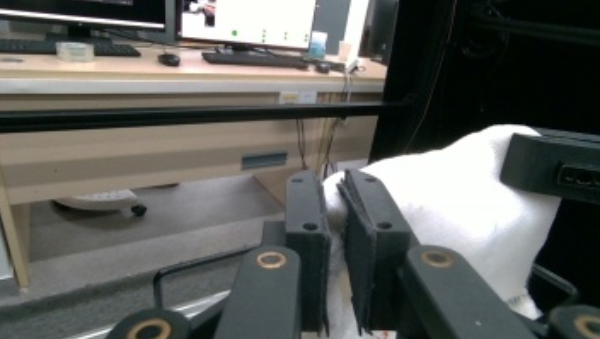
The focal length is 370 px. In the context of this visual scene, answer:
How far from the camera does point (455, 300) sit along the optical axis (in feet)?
0.191

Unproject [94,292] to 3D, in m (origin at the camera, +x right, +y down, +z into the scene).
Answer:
(-0.724, 0.432, 1.267)

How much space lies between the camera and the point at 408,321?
7.4cm

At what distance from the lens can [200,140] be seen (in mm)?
1379

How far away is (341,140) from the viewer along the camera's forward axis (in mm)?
1705

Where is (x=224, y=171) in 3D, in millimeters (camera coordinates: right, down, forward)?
(-307, 8, 1489)

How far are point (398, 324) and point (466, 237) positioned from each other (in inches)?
2.91

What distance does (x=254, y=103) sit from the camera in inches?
54.68

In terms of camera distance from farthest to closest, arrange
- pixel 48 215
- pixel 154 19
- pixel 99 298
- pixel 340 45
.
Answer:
pixel 340 45, pixel 48 215, pixel 154 19, pixel 99 298

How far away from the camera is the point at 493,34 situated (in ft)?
4.201

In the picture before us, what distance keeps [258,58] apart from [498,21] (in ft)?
2.906

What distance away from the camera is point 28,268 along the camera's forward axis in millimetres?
1284

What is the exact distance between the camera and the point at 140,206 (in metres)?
1.697

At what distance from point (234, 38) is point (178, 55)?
33.9cm

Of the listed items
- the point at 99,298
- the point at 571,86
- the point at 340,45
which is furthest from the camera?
the point at 340,45

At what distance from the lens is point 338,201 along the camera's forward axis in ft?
0.366

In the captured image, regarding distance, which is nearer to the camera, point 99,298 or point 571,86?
point 571,86

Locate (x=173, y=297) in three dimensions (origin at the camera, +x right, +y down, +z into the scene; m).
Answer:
(-0.456, 0.459, 1.301)

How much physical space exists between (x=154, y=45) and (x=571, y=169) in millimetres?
1631

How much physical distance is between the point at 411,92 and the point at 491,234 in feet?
4.376

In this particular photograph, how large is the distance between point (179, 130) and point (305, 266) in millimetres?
1322

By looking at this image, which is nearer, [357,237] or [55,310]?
[357,237]

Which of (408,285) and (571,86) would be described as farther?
(571,86)
